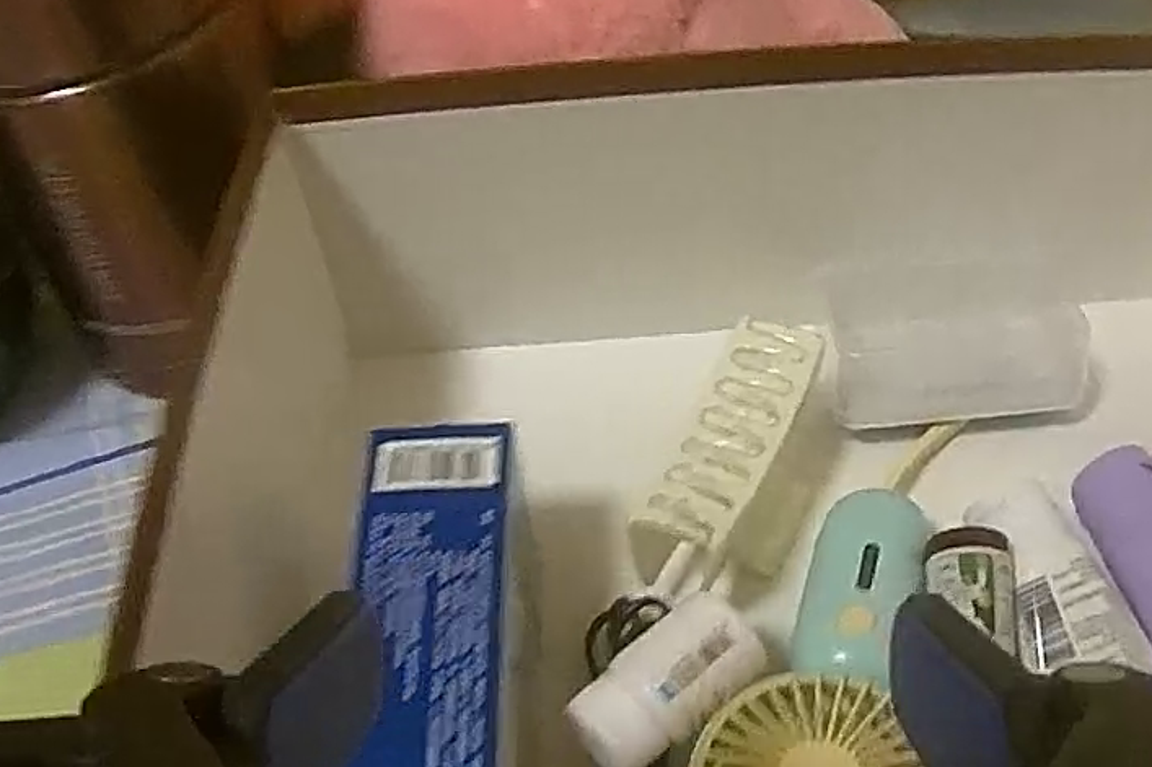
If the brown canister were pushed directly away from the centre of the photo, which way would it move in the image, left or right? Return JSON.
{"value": "left"}
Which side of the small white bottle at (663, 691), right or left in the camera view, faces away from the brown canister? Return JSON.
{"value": "right"}
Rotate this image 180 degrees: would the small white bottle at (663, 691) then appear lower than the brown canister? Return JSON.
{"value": "no"}
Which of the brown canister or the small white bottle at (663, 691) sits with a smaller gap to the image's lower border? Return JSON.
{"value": "the small white bottle"}
